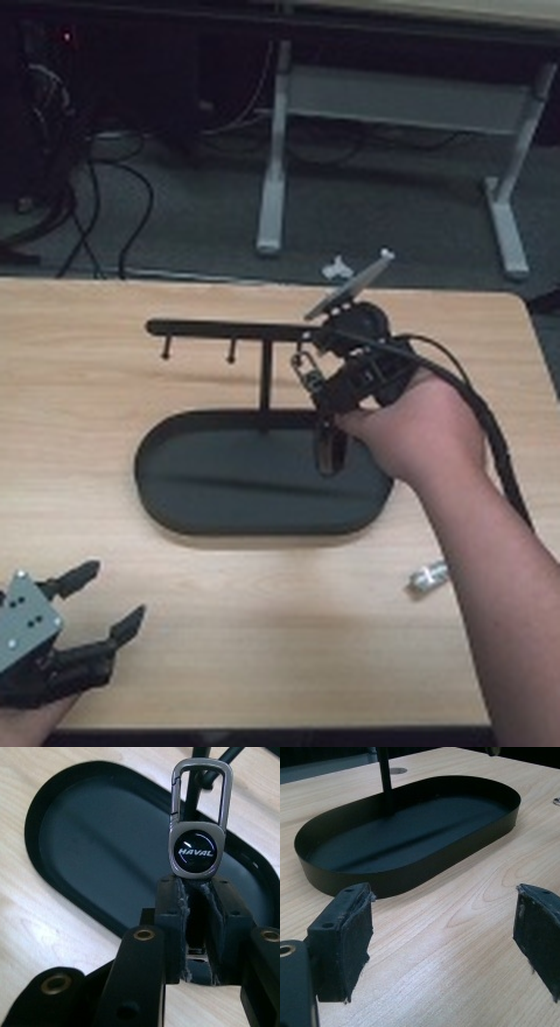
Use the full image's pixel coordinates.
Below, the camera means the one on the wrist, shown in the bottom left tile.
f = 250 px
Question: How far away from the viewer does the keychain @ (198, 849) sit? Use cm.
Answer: 8.8 cm, roughly.

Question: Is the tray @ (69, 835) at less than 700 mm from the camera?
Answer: yes

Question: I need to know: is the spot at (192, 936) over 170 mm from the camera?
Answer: no

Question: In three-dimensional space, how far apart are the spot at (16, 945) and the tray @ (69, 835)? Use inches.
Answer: approx 5.3 in

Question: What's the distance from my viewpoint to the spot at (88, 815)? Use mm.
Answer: The depth is 305 mm.

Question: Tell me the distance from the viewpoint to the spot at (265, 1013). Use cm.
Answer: 5.9 cm.

